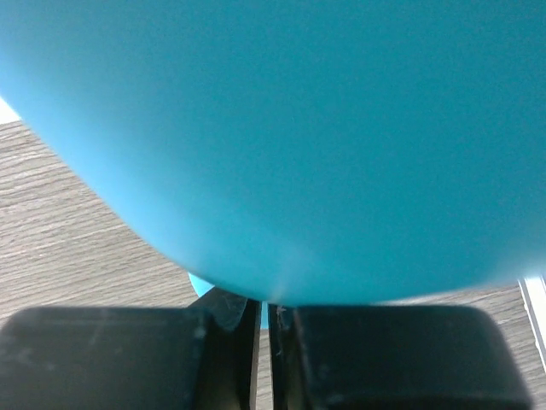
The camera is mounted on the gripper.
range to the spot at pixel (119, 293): 177 mm.
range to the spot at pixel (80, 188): 181 mm.
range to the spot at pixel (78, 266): 178 mm.
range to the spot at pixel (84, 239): 179 mm.
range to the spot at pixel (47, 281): 177 mm.
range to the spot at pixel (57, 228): 179 mm.
